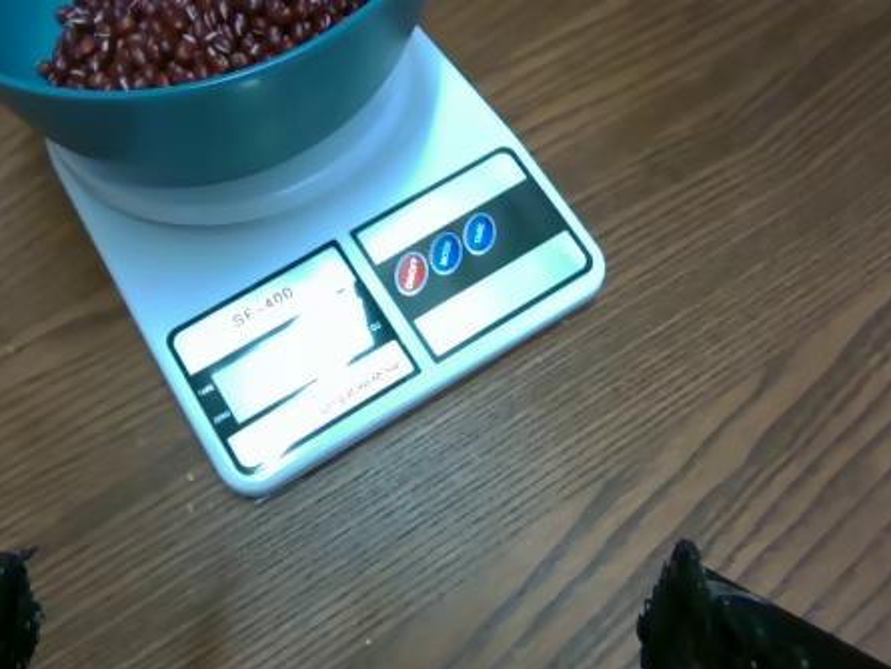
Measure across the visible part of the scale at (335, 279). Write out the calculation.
Real span ~ 15.1 cm
Edge pixels: (141, 329), (503, 122)
Apparent span = sqrt((503 - 141)**2 + (329 - 122)**2) = 417 px
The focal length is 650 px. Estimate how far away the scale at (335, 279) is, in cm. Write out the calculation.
Distance = focal length * real span / apparent span = 650 * 15.1 / 417 = 23.5 cm
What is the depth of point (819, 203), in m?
0.246
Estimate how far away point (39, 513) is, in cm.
22.3
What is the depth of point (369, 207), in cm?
23.3
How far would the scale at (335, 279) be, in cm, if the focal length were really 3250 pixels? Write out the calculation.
Distance = focal length * real span / apparent span = 3250 * 15.1 / 417 = 117.7 cm
